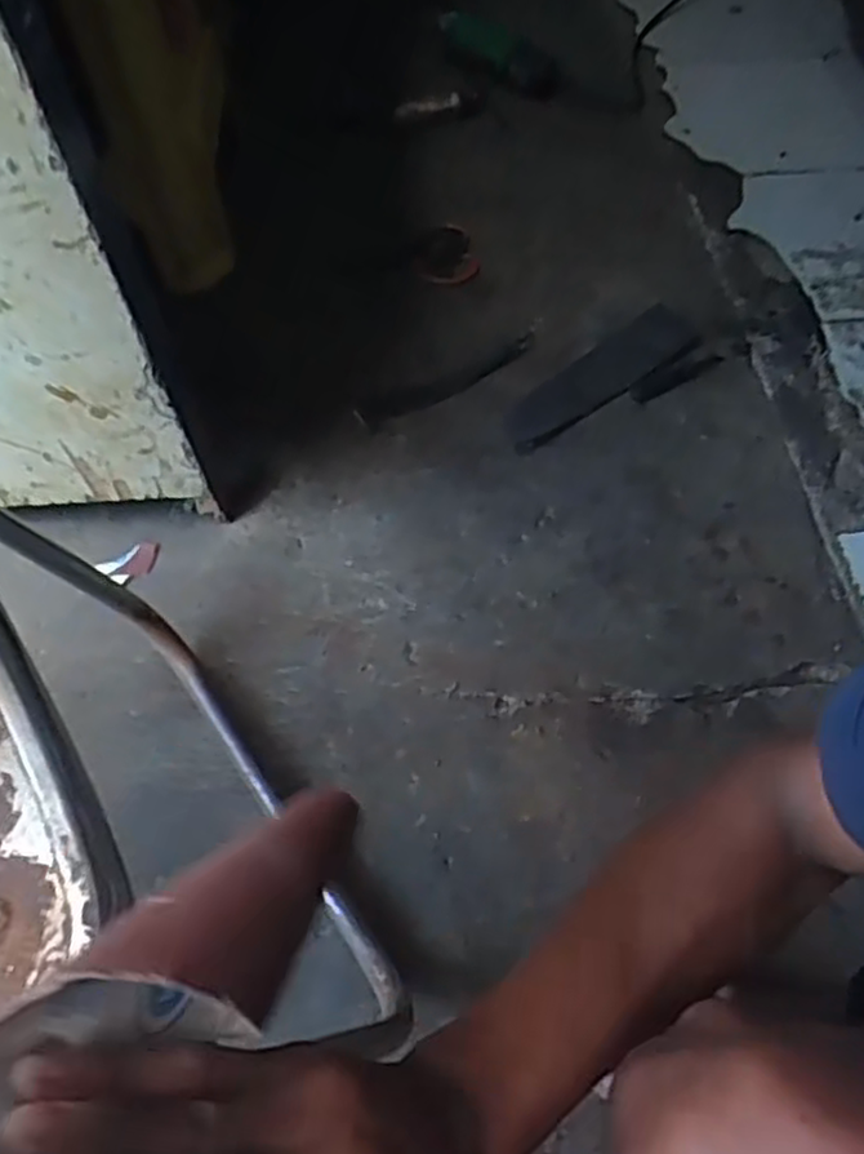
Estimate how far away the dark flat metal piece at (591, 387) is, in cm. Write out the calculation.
Opposite edges: (510, 438), (686, 320)
Actual size ≈ 24.6 cm
Apparent size = sqrt((686 - 510)^2 + (438 - 320)^2) = 212 px
Focal length ≈ 870 px
Depth = focal length * actual size / apparent size = 870 * 24.6 / 212 = 101.0 cm
